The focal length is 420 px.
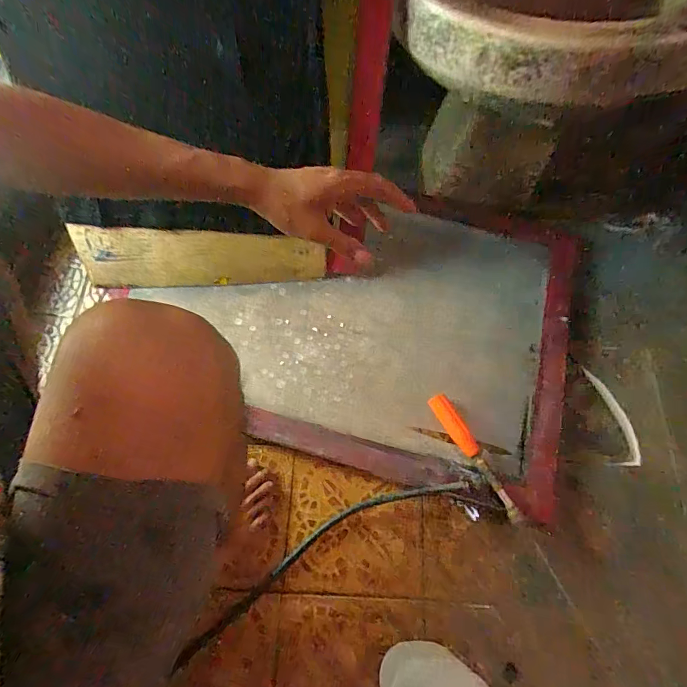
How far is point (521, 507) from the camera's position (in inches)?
24.09

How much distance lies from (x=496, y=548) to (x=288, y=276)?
20.85 inches

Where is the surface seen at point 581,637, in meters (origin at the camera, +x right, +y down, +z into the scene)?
(0.328, 0.404, 0.573)

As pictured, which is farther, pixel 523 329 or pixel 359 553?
pixel 523 329

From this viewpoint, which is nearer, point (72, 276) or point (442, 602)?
point (442, 602)

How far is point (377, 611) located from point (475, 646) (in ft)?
0.457

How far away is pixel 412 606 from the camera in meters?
0.577

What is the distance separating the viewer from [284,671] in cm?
54.9

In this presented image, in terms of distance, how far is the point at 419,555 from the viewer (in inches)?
23.63

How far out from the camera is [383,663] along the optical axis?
1.792ft

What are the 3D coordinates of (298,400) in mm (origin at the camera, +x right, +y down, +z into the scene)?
(-70, 89, 651)

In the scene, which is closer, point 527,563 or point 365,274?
point 527,563

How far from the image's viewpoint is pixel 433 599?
0.582m

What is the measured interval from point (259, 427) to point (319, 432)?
92 millimetres

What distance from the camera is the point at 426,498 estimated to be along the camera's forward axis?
0.612 meters

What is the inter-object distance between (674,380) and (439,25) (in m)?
0.670

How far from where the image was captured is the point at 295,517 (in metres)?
0.610

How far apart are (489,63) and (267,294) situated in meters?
0.443

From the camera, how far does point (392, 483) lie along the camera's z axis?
620mm

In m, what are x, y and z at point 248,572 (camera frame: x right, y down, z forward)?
(-0.134, 0.322, 0.587)

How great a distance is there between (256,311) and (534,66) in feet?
1.636
